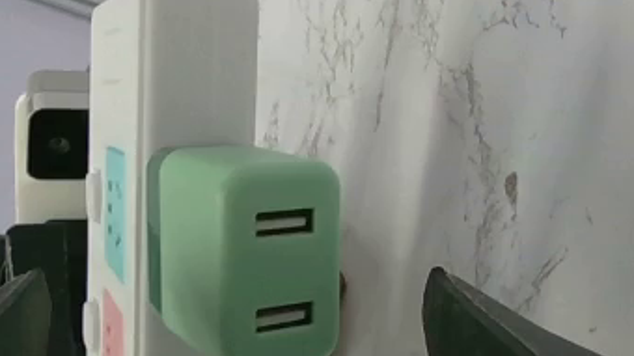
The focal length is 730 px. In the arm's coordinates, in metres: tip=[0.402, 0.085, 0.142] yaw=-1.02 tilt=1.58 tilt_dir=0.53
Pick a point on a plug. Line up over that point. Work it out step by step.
Plug: pixel (243, 226)
Spot straight below the gripper: (237, 288)
Error right in the image ≈ 0.019 m
Error up in the image ≈ 0.000 m
Image right, in the arm's axes = (cos(yaw), sin(yaw)) = (cos(-1.02), sin(-1.02)) = (0.523, -0.852)
Image up, in the arm's axes = (-sin(yaw), cos(yaw)) = (0.852, 0.523)
Move = error right × image right + error up × image up = 0.019 × (0.523, -0.852) + 0.000 × (0.852, 0.523) = (0.010, -0.016) m
New position = tip + move = (0.402, 0.085) + (0.010, -0.016) = (0.412, 0.069) m
Distance to move = √(0.010² + (-0.016)²) = 0.019 m
Lined up to begin with (within 0.02 m)? 0.019 < 0.02, so yes
